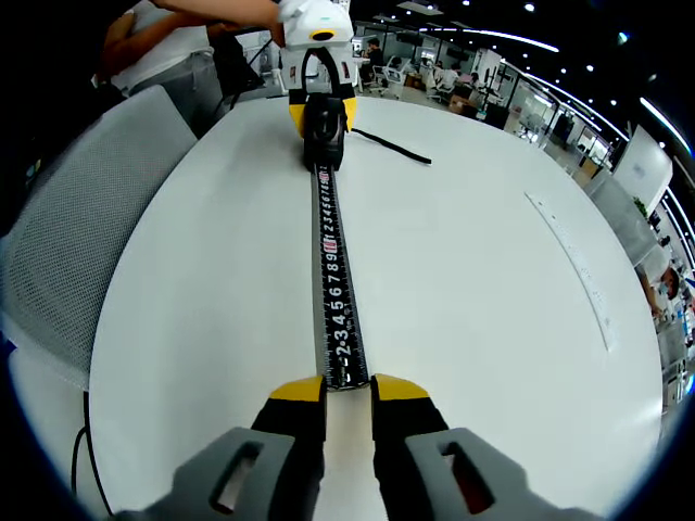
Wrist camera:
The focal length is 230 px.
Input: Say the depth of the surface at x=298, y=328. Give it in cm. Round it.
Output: 15 centimeters
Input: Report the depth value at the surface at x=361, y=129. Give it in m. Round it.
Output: 0.34 meters
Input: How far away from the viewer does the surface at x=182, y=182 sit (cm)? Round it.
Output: 23 centimeters
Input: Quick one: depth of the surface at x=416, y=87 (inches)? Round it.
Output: 167 inches
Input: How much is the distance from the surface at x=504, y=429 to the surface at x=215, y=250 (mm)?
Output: 276 millimeters
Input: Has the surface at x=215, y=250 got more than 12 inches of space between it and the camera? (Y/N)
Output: N
